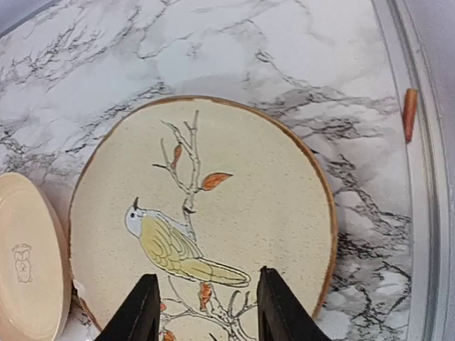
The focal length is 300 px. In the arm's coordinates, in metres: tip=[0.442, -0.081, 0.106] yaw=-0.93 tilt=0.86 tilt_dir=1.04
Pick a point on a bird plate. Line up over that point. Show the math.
Bird plate: pixel (218, 187)
Going straight down, the gripper lands at: (267, 257)
Error right in the image ~ -0.031 m
Error up in the image ~ 0.046 m
Image right, in the arm's axes = (cos(yaw), sin(yaw)) = (cos(-0.93), sin(-0.93)) = (0.598, -0.802)
Image up, in the arm's axes = (-sin(yaw), cos(yaw)) = (0.802, 0.598)
Move = error right * image right + error up * image up = -0.031 * (0.598, -0.802) + 0.046 * (0.802, 0.598) = (0.018, 0.052) m
Target = tip + move = (0.442, -0.081) + (0.018, 0.052) = (0.460, -0.029) m
Length of the move = sqrt(0.018**2 + 0.052**2) = 0.055 m
Lined up before moving (within 0.02 m)? 0.055 >= 0.02, so no
